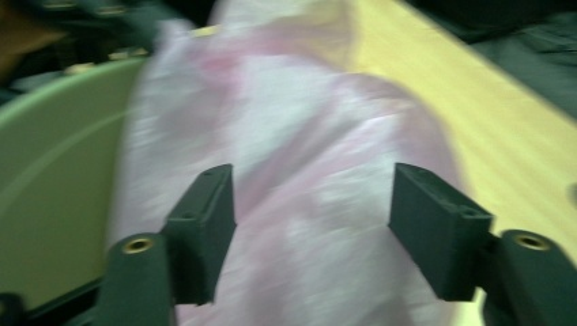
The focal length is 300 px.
true distance the table located at (x=490, y=128) to the bag located at (x=306, y=136):
359mm.
real distance the spot at pixel (x=212, y=270) to the spot at pixel (x=215, y=86):
131mm.
farther from viewpoint the bag located at (x=306, y=136) vs the table located at (x=490, y=128):
The table.
estimated 3D distance, the spot at pixel (x=496, y=204) to the spot at pixel (x=486, y=33):
1582mm.
sensor-to-spot at pixel (x=212, y=270) distance:
73mm.
